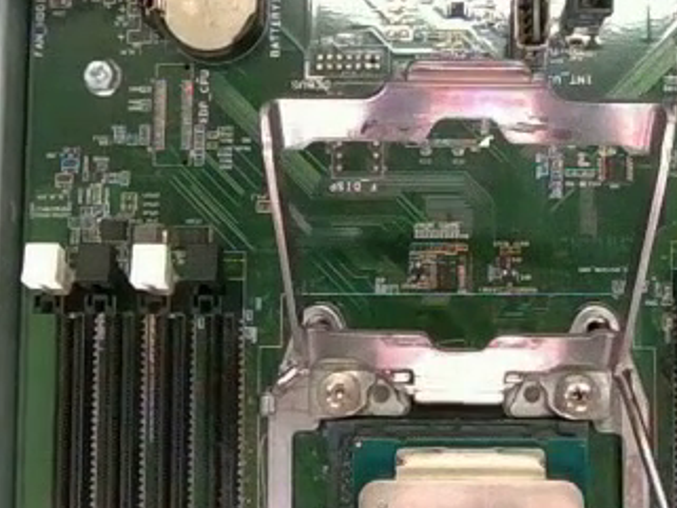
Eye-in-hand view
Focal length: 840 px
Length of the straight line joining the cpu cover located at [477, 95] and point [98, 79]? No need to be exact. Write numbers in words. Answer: Eight centimetres
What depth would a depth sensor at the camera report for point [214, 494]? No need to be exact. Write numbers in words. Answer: Seventeen centimetres
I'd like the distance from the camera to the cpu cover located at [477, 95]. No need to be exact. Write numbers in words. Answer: Seventeen centimetres
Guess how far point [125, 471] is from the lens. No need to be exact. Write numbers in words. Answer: Seventeen centimetres
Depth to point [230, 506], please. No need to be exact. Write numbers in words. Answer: Seventeen centimetres
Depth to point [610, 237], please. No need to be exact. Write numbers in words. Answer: Sixteen centimetres
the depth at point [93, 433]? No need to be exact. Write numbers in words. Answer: Seventeen centimetres
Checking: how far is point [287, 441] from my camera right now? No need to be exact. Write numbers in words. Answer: Seventeen centimetres
